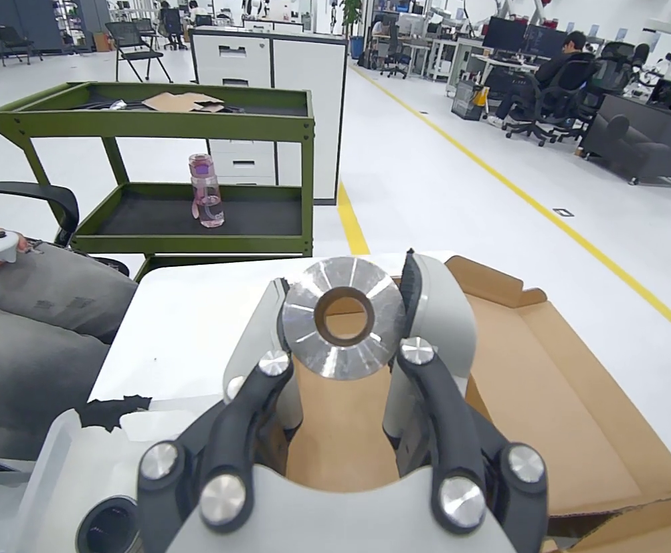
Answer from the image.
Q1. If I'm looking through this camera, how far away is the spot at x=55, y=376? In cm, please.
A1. Estimated at 49.3 cm.

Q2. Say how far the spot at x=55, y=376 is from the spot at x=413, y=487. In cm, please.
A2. Close to 63.1 cm.

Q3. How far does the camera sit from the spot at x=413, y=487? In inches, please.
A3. The camera is 2.3 in from the spot at x=413, y=487.

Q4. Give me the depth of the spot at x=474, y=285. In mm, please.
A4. Roughly 496 mm.

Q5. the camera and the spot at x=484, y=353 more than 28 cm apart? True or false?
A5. true

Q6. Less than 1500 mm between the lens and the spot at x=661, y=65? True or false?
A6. false

